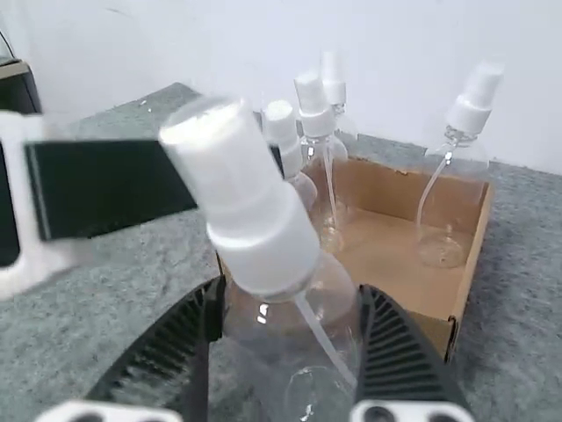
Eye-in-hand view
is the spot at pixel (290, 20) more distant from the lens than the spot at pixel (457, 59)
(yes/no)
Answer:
yes
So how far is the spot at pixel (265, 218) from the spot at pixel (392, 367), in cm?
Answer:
4.4 cm
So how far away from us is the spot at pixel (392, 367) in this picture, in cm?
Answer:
8.9 cm
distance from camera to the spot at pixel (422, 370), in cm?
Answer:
8.7 cm
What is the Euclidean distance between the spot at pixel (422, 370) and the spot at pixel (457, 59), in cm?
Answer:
39.8 cm
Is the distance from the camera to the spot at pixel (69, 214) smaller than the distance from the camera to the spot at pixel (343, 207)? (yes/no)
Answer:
yes
